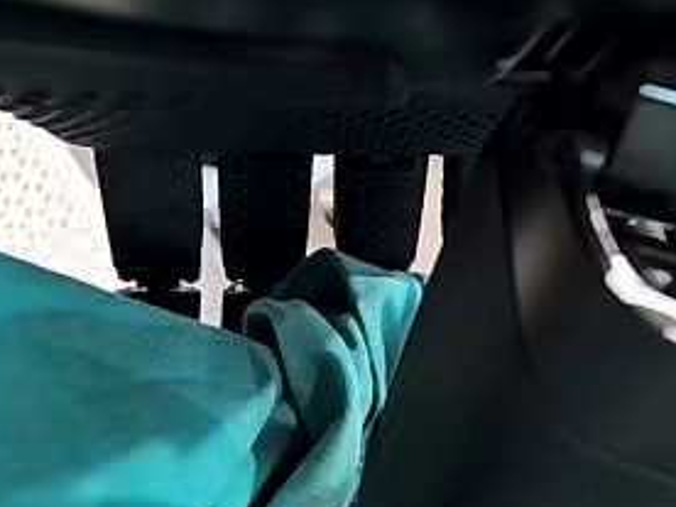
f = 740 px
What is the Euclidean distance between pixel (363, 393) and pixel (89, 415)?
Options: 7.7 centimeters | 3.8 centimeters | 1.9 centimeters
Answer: 3.8 centimeters
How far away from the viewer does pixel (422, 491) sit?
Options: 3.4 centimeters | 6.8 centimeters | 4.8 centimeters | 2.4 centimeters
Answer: 6.8 centimeters
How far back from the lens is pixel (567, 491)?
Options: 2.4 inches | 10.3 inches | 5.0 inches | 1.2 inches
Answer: 2.4 inches
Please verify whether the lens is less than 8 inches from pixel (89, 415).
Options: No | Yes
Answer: Yes
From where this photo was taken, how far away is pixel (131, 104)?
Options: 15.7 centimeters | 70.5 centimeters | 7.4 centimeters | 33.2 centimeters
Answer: 7.4 centimeters
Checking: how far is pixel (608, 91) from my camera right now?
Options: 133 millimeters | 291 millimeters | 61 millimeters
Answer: 61 millimeters
